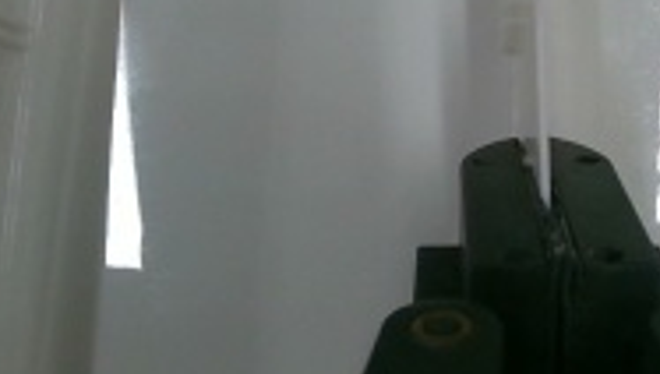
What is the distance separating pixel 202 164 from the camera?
7.89 inches

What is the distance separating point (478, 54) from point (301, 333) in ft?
0.270

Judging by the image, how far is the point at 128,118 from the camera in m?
0.203

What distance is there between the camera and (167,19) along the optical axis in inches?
8.00

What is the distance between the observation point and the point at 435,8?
194mm

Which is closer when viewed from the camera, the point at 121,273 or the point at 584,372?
the point at 584,372

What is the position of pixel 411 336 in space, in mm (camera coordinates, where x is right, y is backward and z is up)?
(8, -74, -14)

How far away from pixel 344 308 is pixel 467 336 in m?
0.121

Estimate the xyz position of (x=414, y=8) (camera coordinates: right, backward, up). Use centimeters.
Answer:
(2.2, -19.5, 4.6)

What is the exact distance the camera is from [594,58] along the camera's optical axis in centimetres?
18.5

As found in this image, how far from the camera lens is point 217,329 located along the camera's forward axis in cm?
19.7

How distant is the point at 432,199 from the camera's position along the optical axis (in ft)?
0.627

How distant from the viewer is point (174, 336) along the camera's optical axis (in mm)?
198

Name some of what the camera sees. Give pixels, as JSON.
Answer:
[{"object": "thin white divider panel", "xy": [531, 1]}]

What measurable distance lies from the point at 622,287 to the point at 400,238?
0.114 m

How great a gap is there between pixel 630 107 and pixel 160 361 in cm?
13.2

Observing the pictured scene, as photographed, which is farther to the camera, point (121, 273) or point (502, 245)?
point (121, 273)

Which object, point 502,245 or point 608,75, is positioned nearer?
point 502,245
